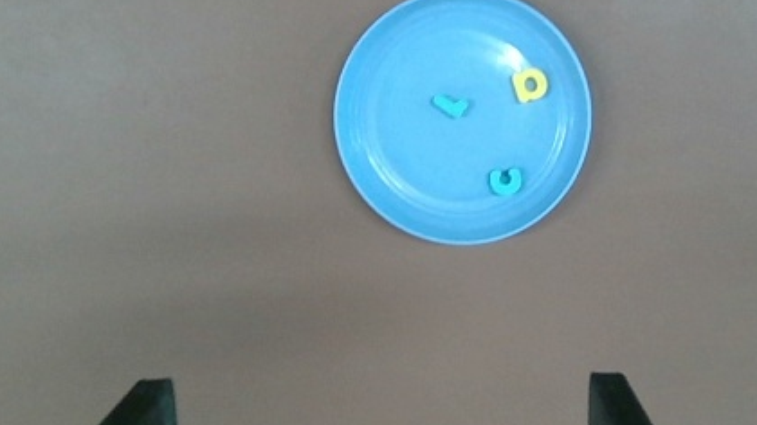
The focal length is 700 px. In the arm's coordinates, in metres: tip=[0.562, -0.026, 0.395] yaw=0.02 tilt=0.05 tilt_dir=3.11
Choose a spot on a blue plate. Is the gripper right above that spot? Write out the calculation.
Blue plate: at (464, 110)
Where the gripper would land: (445, 163)
Gap right in the picture ≈ 0.016 m
Gap up in the picture ≈ 0.043 m
Picture right, in the arm's axes = (cos(yaw), sin(yaw)) = (cos(0.02), sin(0.02)) = (1.000, 0.020)
Picture up, in the arm's axes = (-sin(yaw), cos(yaw)) = (-0.020, 1.000)
Move = gap right × picture right + gap up × picture up = 0.016 × (1.000, 0.020) + 0.043 × (-0.020, 1.000) = (0.015, 0.043) m
Goal = tip + move = (0.562, -0.026) + (0.015, 0.043) = (0.577, 0.017) m
Length of the move = √(0.015² + 0.043²) = 0.046 m
Lined up (within 0.02 m)? 0.046 ≥ 0.02, so no
